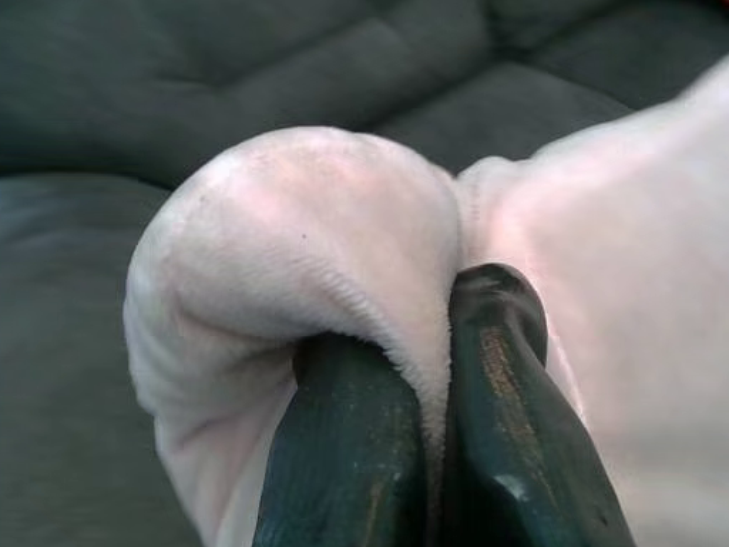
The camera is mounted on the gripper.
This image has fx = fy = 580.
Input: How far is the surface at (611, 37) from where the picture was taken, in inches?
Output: 30.7 inches
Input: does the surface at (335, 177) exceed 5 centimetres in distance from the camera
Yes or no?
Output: yes
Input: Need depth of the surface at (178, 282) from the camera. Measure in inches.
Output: 3.0 inches
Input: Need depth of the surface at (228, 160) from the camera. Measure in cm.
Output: 7.5 centimetres
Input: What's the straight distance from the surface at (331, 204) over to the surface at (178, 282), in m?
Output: 0.023 metres
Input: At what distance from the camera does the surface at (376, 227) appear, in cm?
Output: 7.1 centimetres
